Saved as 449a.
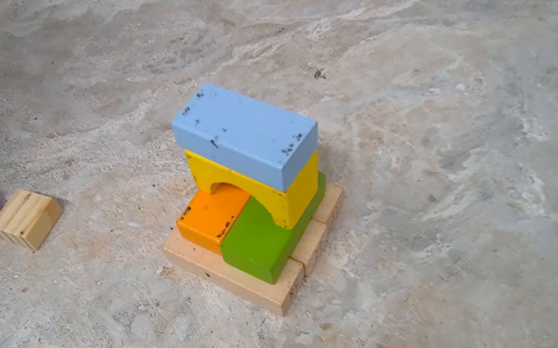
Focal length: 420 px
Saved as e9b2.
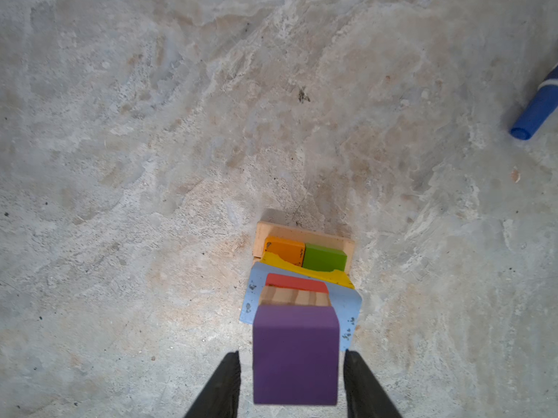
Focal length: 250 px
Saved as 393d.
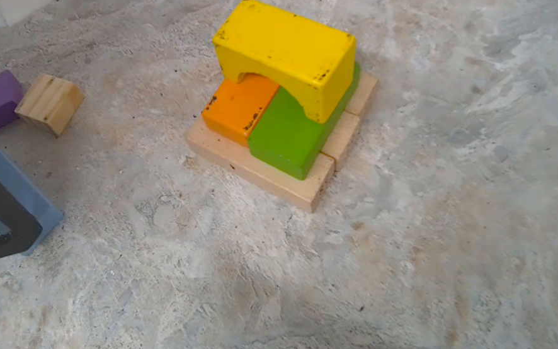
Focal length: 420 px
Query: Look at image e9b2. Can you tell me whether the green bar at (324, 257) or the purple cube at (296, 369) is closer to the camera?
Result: The purple cube is closest.
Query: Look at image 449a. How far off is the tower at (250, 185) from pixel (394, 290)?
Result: About 9.1 cm.
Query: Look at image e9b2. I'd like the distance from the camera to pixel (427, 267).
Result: 19.4 cm.
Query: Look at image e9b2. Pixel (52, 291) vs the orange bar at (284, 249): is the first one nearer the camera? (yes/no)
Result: no
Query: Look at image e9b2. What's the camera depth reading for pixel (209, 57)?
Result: It's roughly 19.4 cm from the lens.
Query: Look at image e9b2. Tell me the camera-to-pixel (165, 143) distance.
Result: 19.9 cm or so.
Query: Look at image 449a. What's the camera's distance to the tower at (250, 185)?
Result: Roughly 19.7 cm from the viewpoint.
